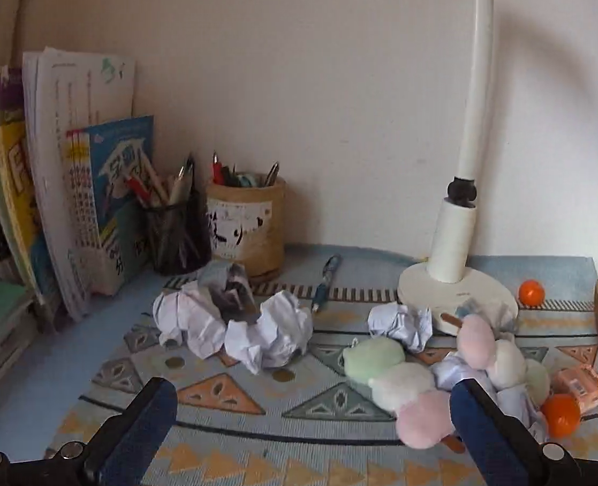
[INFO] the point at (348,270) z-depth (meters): 0.44
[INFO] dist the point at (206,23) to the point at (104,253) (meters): 0.33
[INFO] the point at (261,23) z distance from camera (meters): 0.37
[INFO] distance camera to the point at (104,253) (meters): 0.34
